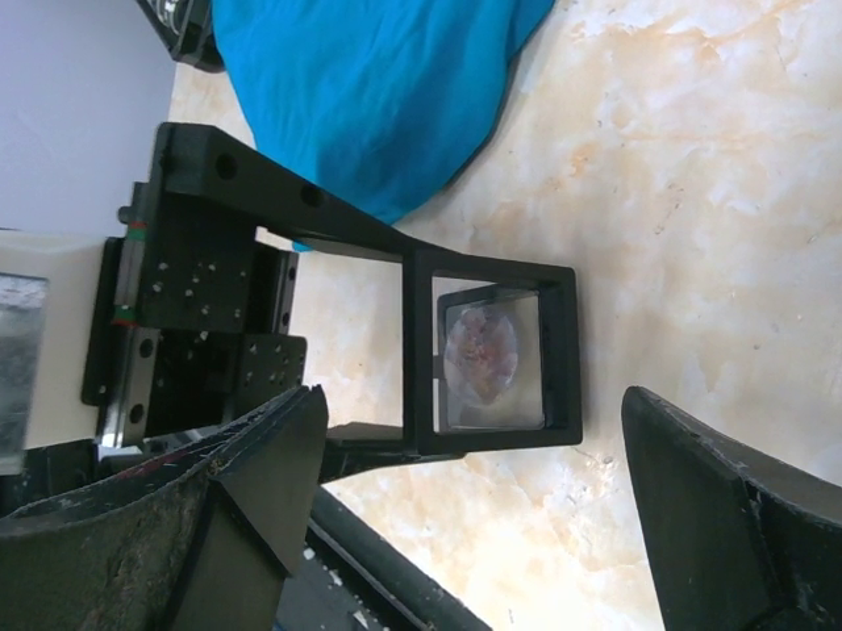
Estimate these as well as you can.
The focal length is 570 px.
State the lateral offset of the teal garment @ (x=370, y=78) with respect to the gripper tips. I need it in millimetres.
left: 49
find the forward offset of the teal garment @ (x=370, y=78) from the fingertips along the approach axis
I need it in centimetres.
17.4
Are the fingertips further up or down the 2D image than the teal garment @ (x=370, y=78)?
down
